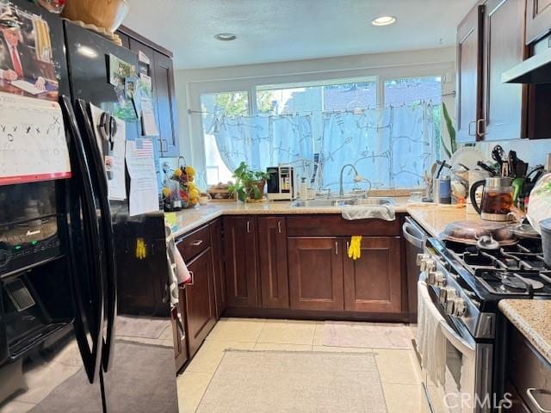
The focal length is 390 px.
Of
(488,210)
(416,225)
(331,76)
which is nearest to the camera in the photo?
(488,210)

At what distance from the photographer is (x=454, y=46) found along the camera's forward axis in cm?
332

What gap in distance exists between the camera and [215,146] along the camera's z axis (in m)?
3.89

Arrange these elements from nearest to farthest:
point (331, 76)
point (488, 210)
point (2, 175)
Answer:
point (2, 175) < point (488, 210) < point (331, 76)

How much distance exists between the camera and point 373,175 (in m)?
3.57

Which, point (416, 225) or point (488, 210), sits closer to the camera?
point (488, 210)

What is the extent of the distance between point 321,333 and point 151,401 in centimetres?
157

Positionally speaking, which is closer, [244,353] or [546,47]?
[546,47]

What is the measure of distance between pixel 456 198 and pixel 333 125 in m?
1.30

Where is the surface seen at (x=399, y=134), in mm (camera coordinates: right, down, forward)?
(1089, -629, 3441)

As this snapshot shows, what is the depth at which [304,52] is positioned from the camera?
338cm

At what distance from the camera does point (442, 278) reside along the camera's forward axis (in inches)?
54.5

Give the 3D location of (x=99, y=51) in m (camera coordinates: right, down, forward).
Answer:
(-0.54, -0.48, 1.21)

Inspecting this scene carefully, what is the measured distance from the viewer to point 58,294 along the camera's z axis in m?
1.04

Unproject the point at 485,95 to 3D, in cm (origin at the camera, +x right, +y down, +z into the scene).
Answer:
(108, -57, 204)

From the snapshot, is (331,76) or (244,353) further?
(331,76)

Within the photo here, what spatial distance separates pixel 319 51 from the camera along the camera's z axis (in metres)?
3.34

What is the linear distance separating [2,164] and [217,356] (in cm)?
200

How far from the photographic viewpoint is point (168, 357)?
5.33 feet

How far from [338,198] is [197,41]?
170 centimetres

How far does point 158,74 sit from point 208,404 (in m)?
2.07

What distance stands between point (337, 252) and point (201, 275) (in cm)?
100

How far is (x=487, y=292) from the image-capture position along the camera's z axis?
1074mm
